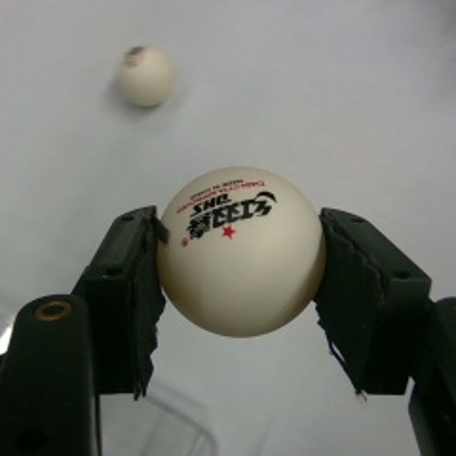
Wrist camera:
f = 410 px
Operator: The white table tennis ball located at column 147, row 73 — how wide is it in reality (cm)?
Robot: Approx. 3.8 cm.
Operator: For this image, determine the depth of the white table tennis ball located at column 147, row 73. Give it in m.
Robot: Approx. 0.270 m.
